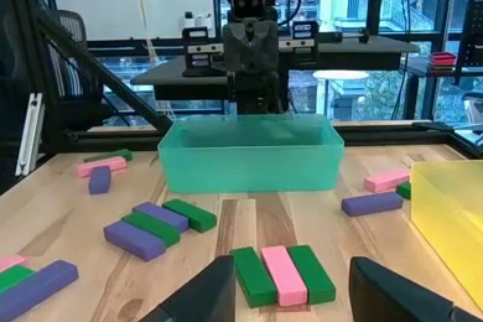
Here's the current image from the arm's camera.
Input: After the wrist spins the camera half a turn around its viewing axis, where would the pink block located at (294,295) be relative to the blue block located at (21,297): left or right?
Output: left
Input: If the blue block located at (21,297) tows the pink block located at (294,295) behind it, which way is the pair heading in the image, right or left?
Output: left
